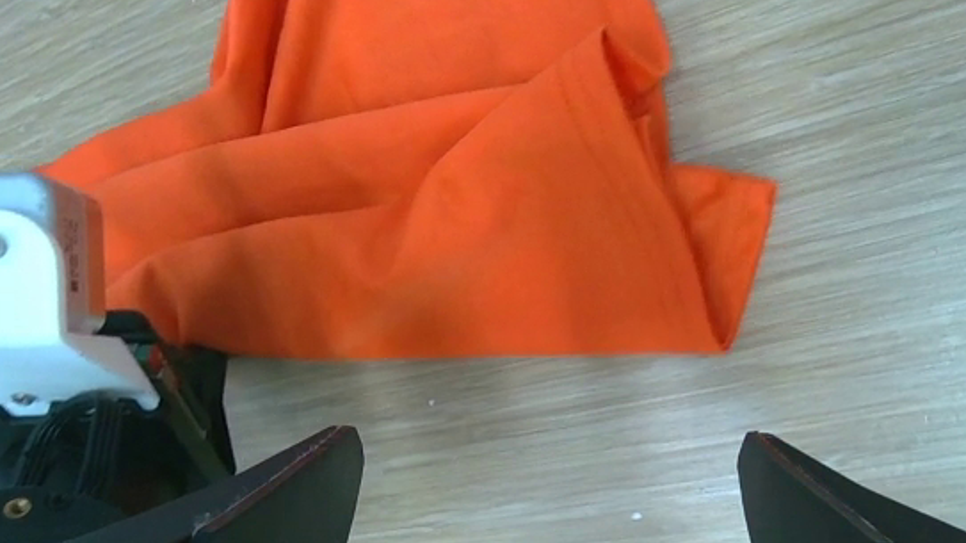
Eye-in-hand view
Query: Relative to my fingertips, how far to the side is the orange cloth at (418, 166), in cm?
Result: left: 5.4 centimeters
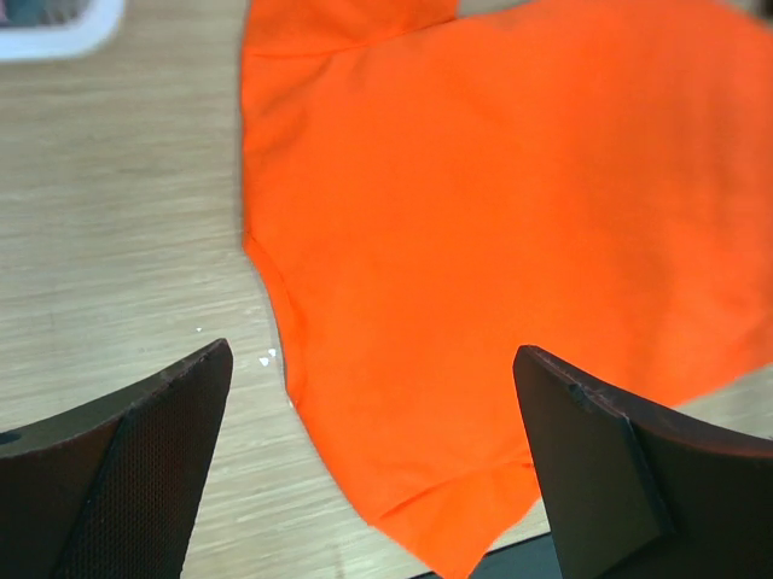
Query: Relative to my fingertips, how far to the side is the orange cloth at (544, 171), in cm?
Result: right: 15.3 centimeters
